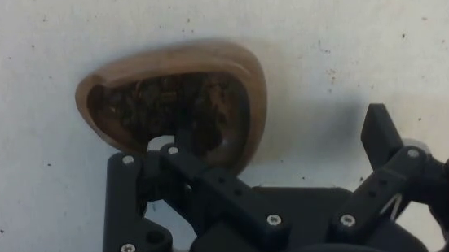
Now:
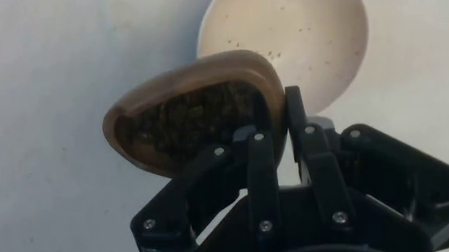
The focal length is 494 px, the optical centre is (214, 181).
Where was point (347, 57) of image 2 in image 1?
out of view
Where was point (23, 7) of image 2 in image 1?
out of view
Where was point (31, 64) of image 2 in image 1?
out of view
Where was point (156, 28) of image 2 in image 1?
out of view
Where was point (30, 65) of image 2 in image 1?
out of view
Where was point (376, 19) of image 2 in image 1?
out of view
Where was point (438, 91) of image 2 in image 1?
out of view
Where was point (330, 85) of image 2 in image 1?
out of view
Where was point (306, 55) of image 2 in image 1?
out of view
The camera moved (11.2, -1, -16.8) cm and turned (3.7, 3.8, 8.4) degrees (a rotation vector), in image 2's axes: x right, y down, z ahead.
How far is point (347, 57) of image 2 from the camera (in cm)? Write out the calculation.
In image 1: out of view, so can't triangulate
Depth by eye: about 35.8 cm
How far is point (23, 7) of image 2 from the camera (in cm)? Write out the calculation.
In image 1: out of view, so can't triangulate
Depth by eye: about 35.7 cm
